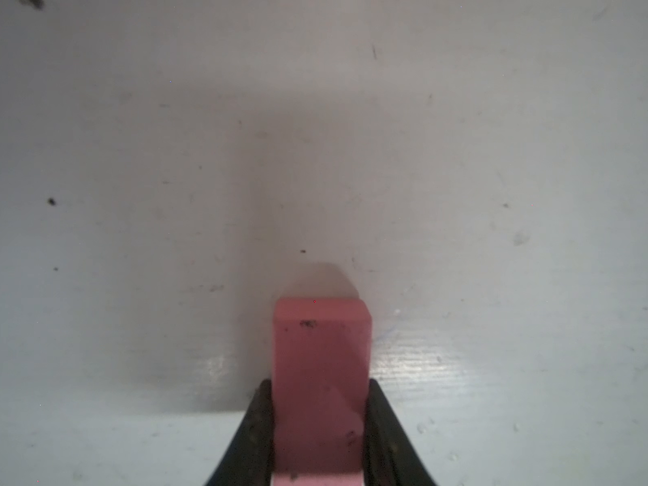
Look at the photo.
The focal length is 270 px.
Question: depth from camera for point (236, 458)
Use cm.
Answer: Around 6.3 cm.

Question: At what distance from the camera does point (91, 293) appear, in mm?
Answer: Estimated at 81 mm.

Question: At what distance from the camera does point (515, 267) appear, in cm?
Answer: The camera is 9.0 cm from point (515, 267).

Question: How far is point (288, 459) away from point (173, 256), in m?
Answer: About 0.067 m.

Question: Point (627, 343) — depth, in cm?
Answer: Maybe 9.9 cm.

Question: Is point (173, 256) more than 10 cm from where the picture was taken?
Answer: No

